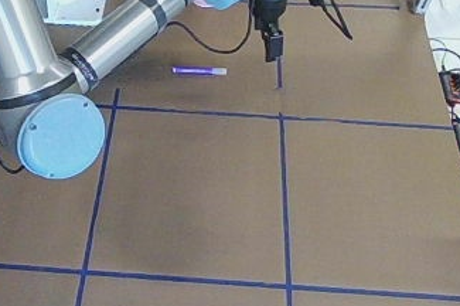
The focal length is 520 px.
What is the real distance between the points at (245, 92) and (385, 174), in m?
0.372
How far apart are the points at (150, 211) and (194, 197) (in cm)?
9.8
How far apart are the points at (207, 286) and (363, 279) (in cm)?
30.3
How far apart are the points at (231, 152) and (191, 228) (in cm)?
20.7
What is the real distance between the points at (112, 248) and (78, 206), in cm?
12.5
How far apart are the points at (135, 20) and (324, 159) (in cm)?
55.7
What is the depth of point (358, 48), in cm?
136.6
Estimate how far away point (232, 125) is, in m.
1.223
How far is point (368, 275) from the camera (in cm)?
101.9
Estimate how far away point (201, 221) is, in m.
1.085
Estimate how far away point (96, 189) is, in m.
1.127
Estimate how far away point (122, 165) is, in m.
1.163
